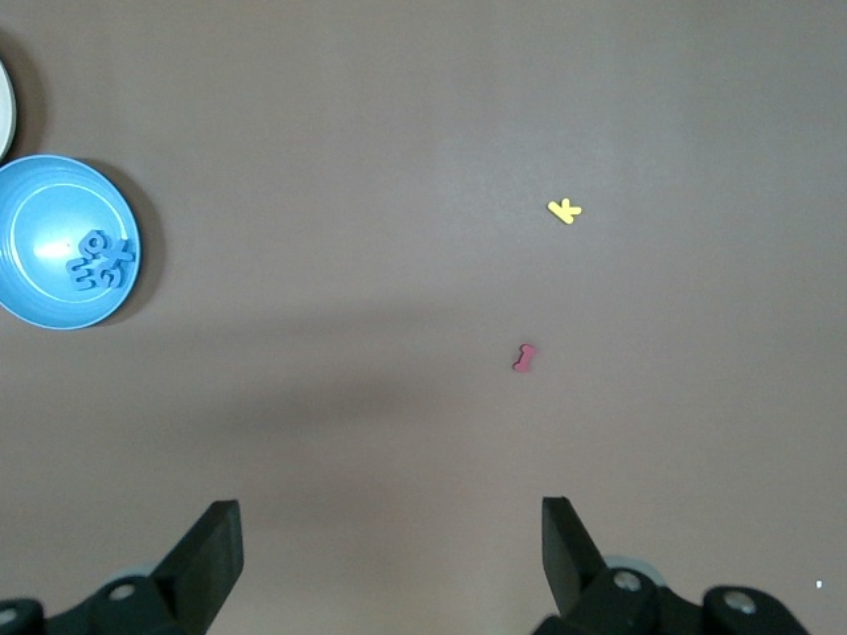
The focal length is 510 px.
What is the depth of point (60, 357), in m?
0.623
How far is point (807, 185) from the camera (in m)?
0.562
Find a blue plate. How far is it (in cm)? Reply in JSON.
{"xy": [69, 230], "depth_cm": 59.5}
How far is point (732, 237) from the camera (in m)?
0.574
